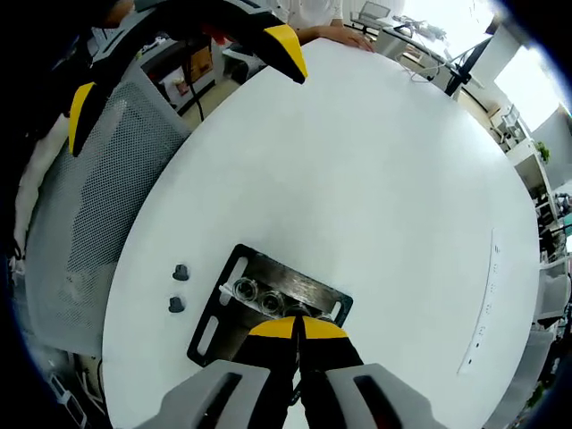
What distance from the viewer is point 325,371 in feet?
0.18

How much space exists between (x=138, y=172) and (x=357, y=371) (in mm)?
322

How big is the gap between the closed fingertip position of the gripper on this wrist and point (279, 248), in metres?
0.09

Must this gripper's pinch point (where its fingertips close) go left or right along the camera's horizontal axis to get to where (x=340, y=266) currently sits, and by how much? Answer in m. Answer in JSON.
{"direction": "right", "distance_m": 0.046}

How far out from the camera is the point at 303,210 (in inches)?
8.33

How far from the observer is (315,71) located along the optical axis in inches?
11.42

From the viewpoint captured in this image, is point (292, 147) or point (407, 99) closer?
point (292, 147)

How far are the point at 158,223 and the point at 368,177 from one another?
279 mm

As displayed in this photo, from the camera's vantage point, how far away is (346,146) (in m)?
0.24

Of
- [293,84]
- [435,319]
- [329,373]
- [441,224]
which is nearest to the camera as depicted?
[329,373]

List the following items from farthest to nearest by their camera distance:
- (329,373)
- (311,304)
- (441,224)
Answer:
(441,224), (311,304), (329,373)

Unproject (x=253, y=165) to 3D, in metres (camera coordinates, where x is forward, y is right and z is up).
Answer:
(0.223, -0.050, 0.076)

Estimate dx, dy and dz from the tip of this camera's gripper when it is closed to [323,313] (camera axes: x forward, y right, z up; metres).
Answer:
(0.018, 0.021, -0.009)

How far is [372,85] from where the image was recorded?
0.964 feet

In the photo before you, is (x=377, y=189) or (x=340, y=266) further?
(x=377, y=189)

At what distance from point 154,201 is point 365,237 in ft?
0.90

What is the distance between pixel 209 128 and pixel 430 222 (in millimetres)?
351

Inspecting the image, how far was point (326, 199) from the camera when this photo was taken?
0.711 ft

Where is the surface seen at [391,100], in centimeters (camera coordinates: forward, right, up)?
(28.4, 19.7, 25.7)

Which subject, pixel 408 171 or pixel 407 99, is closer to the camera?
pixel 408 171

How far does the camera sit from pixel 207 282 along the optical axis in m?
0.18

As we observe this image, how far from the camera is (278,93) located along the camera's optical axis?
0.861ft

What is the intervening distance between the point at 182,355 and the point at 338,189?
27.9cm

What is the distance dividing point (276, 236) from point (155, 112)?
24.8 cm

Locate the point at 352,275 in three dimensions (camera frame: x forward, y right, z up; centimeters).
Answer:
(19.7, 6.4, -5.3)

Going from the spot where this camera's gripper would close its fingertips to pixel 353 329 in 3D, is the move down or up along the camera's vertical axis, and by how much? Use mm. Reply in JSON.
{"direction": "down", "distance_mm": 52}

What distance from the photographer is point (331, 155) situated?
0.767ft
